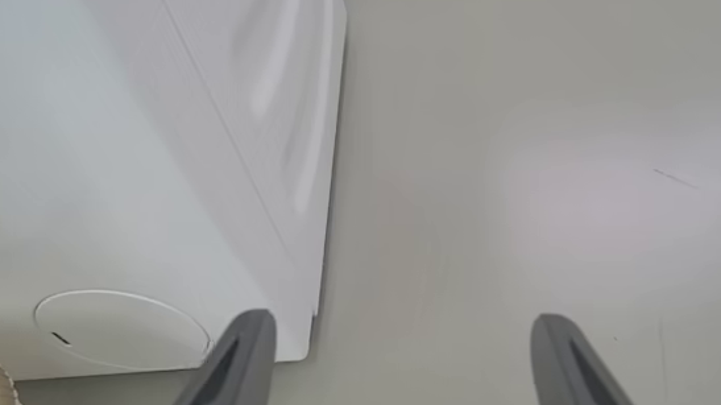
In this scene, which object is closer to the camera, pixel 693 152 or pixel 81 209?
pixel 81 209

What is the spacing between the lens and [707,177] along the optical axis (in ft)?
1.46

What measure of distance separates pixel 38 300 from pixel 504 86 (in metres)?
0.39

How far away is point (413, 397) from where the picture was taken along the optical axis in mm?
397

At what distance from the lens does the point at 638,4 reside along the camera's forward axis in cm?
58.4

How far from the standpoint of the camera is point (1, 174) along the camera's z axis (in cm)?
27.9

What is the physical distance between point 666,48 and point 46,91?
1.588 feet

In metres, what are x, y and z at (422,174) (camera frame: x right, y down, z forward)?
(0.050, -0.021, 0.513)

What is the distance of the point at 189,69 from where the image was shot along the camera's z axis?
287 millimetres

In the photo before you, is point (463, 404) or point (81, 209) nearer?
point (81, 209)

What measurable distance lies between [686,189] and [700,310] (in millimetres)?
97

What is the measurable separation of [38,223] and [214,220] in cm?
8.2

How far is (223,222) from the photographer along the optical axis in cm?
30.5

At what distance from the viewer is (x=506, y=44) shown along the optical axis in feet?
1.95

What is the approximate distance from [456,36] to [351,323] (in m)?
0.31

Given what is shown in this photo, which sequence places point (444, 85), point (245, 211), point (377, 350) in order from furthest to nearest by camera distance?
point (444, 85) → point (377, 350) → point (245, 211)

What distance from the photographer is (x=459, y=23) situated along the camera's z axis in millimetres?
631

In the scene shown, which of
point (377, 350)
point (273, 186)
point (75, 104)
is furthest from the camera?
point (377, 350)

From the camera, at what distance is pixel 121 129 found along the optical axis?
255 millimetres

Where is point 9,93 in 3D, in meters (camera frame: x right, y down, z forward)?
(-0.130, -0.040, 0.244)

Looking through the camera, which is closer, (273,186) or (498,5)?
(273,186)

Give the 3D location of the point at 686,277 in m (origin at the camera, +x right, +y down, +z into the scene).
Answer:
(0.206, 0.048, 0.399)

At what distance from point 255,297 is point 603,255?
233mm
